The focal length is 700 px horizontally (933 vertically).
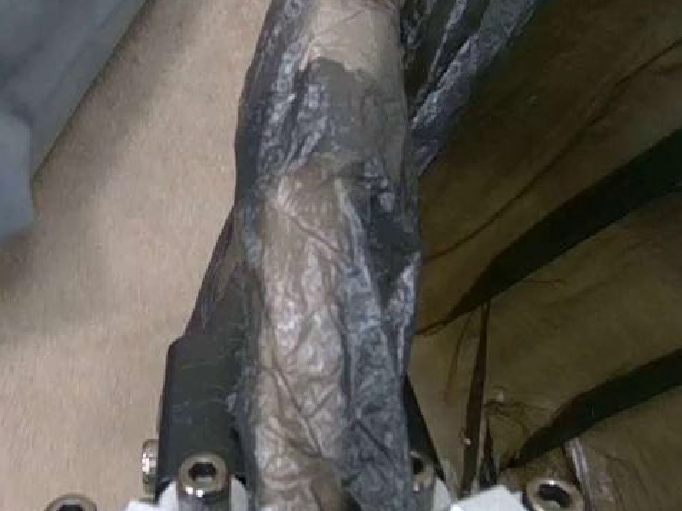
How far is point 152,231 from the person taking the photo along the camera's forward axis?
2.242ft

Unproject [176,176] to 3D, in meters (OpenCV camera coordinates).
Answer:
(-0.175, -0.063, 0.725)

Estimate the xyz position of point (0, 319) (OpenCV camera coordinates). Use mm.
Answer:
(-315, 45, 605)

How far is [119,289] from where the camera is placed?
640mm

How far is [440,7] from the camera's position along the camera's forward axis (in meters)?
0.164

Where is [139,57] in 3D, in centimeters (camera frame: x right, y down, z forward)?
(-24.4, -18.1, 82.1)

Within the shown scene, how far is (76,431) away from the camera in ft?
1.835

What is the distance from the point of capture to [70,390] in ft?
1.898

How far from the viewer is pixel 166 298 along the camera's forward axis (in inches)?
25.34

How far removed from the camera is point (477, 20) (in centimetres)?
17.1

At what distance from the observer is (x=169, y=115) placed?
775mm

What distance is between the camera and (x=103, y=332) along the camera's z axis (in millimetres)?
613
